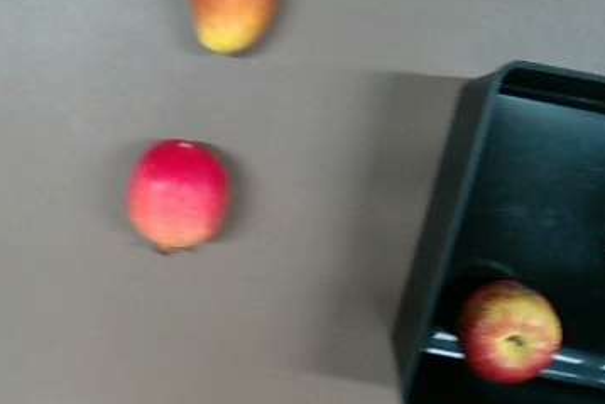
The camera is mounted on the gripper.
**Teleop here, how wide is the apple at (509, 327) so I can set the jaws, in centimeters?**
7.3 centimeters

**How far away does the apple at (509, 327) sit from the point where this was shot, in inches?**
18.7 inches

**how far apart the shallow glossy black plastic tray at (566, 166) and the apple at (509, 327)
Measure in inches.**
5.4 inches

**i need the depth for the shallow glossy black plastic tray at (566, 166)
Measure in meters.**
0.502 meters

